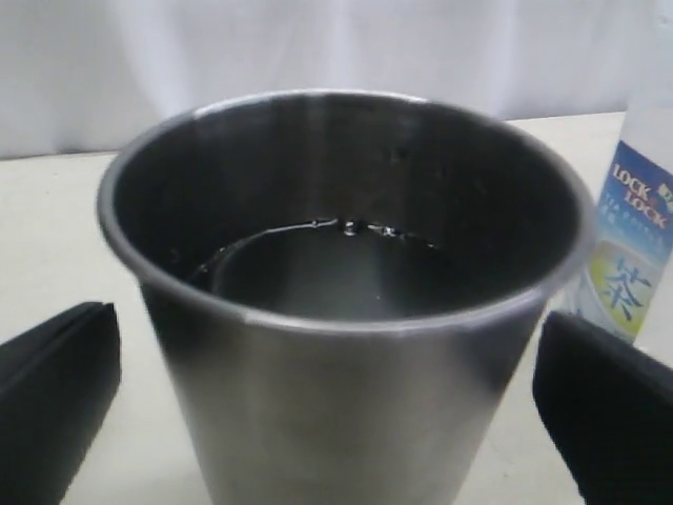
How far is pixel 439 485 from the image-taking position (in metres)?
0.105

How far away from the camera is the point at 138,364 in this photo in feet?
0.793

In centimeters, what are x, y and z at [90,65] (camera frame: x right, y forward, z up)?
(-17.7, 37.9, 11.9)

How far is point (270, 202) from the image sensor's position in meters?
0.143

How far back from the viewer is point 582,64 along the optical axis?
1.654 ft

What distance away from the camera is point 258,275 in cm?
14.1

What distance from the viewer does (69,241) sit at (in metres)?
0.319

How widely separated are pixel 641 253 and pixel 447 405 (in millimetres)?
134

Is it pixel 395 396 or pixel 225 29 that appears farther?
pixel 225 29

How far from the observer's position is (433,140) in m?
0.132

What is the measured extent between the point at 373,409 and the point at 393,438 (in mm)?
10

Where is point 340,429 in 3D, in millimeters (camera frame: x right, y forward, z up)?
(1, 80, -31)

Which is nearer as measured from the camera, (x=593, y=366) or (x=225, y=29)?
(x=593, y=366)

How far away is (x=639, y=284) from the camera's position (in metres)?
0.184

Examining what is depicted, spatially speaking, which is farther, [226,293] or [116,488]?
[116,488]

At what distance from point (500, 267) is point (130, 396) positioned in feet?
0.581
